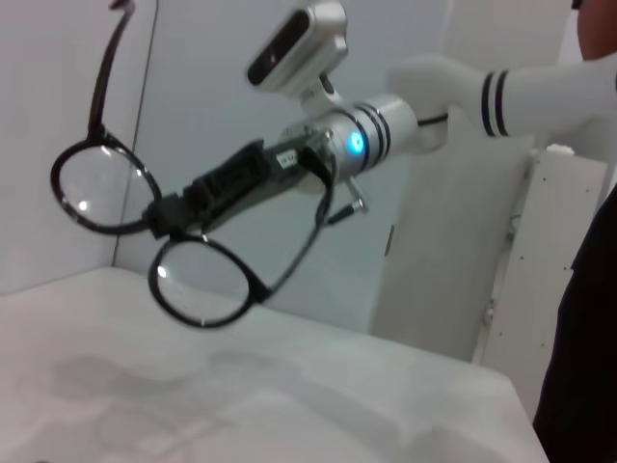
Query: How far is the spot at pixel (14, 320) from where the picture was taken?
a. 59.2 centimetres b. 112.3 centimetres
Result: a.
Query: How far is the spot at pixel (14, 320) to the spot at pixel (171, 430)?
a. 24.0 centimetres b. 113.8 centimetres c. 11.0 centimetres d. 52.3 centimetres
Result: a.
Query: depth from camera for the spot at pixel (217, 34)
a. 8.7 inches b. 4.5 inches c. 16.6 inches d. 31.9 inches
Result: d.
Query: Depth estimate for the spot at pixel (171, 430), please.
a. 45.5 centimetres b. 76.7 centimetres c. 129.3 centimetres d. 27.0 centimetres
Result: a.
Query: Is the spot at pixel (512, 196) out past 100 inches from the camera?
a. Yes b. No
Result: b.
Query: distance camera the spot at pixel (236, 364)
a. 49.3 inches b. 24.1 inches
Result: b.
